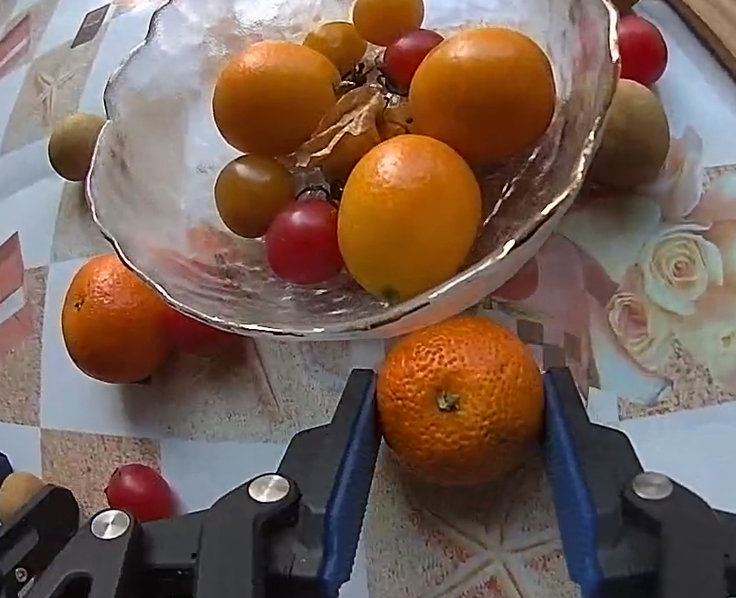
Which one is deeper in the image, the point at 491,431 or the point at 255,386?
The point at 255,386.
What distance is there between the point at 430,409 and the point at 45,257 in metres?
0.176 meters.
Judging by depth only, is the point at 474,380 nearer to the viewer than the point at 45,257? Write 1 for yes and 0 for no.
1
